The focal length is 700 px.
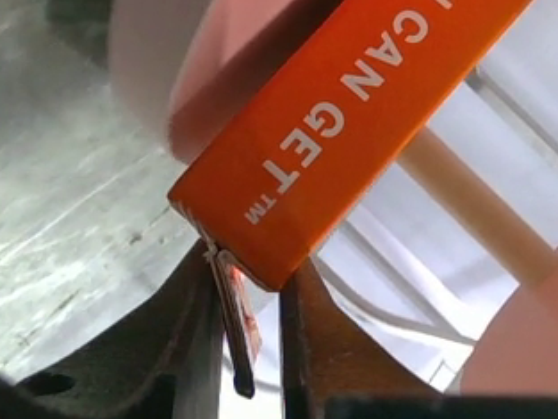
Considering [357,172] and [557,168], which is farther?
[557,168]

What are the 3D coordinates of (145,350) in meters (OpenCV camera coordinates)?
(-0.017, 0.018, 0.088)

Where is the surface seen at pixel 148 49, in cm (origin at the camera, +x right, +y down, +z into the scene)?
(-2.0, -2.5, 10.6)

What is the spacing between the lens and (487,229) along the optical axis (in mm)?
425

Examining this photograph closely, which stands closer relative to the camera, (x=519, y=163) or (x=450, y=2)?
(x=450, y=2)

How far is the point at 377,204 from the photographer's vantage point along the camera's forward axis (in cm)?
103.1

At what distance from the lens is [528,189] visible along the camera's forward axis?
74.4cm

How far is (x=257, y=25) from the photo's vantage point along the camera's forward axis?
4.58 inches

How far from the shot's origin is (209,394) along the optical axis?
111mm

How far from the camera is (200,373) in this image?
100 mm

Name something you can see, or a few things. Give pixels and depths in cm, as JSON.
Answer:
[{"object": "orange razor card", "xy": [412, 47], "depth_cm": 13.0}]

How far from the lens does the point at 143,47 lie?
10.6cm

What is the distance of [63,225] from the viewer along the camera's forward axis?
23.3 centimetres

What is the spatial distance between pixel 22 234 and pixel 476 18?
0.143 m

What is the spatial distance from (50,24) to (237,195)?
0.046 meters

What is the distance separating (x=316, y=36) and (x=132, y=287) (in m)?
0.382

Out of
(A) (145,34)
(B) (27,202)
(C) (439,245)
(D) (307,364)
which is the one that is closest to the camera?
(D) (307,364)

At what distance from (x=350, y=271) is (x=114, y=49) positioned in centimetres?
94.4
